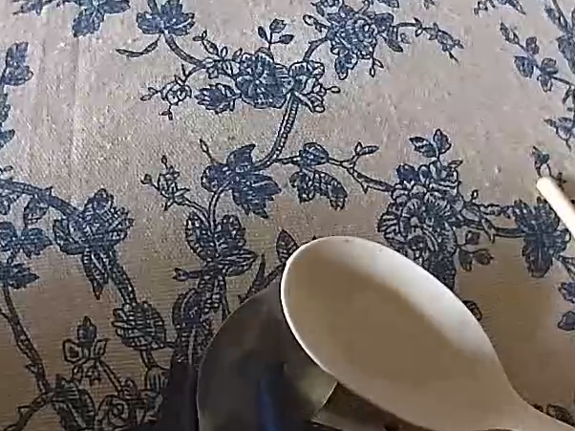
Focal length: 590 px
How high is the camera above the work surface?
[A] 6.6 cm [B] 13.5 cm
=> B
